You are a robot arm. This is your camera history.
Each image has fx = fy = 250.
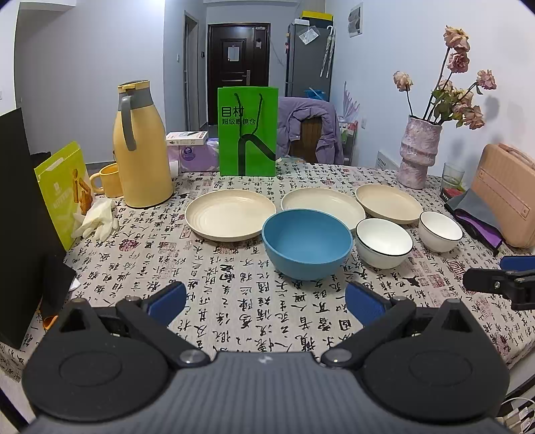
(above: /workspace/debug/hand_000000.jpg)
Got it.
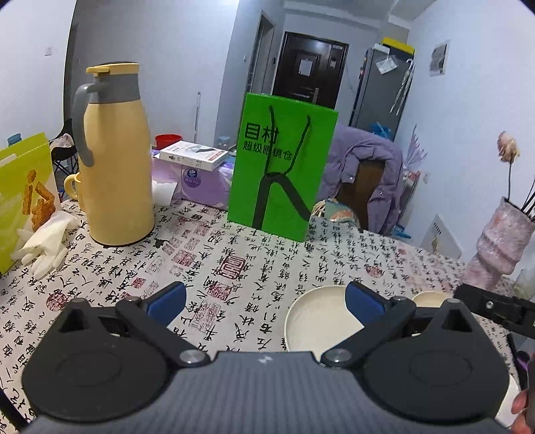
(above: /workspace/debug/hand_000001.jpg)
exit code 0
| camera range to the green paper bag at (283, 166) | 0.47 meters |
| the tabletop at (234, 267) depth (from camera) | 0.43 meters |
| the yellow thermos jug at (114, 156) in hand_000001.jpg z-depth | 0.32 meters |
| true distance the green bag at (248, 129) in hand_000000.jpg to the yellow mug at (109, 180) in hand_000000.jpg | 0.44 meters |
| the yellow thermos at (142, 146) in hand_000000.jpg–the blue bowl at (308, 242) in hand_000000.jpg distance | 0.43 meters |
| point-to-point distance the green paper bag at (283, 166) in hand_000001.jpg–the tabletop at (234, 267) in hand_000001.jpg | 0.21 meters |
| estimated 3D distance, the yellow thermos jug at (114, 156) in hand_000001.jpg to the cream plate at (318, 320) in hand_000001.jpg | 0.40 meters |
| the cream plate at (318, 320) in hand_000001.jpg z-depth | 0.36 meters |
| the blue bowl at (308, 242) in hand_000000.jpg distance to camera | 0.47 meters |
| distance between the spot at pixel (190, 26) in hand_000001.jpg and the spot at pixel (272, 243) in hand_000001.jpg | 2.86 meters |
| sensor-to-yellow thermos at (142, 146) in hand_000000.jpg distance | 0.52 meters |
